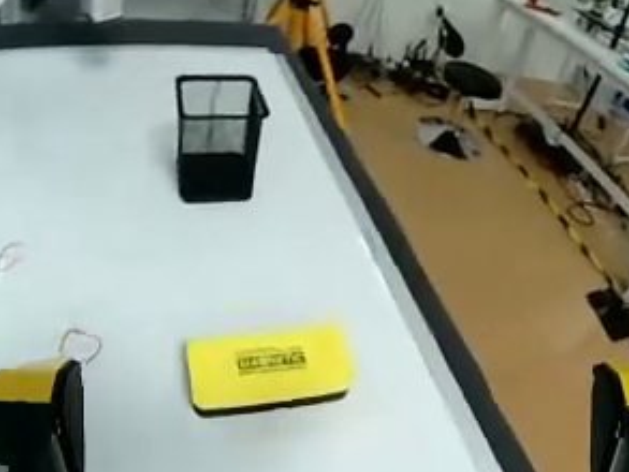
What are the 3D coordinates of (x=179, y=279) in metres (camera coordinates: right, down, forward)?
(-0.109, 0.037, 0.355)

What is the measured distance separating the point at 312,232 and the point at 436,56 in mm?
2664

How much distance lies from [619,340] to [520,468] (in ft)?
5.00

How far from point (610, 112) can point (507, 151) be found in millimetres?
1761

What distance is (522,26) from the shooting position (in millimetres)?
2712

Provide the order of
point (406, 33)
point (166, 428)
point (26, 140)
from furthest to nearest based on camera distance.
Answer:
point (406, 33)
point (26, 140)
point (166, 428)

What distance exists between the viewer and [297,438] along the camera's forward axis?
281mm

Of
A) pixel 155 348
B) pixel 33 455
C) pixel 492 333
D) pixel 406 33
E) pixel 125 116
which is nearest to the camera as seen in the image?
pixel 33 455

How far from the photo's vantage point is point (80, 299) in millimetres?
318

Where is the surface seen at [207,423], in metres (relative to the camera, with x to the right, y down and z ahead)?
(-0.071, 0.126, 0.277)

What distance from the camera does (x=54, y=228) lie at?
14.12 inches

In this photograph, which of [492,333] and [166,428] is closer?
[166,428]

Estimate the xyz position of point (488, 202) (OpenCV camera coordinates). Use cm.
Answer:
(76.2, -13.3, 188.4)

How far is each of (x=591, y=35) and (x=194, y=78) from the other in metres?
2.31

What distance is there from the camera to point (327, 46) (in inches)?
85.23

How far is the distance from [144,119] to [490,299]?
4.348 ft

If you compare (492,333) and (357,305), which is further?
(492,333)

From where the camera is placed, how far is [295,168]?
48.6 centimetres

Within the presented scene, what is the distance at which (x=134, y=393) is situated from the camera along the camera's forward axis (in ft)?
0.91

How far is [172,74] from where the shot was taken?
0.59 meters

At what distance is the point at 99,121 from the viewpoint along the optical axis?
1.578ft

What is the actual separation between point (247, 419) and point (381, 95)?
2371mm

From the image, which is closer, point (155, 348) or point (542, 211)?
point (155, 348)
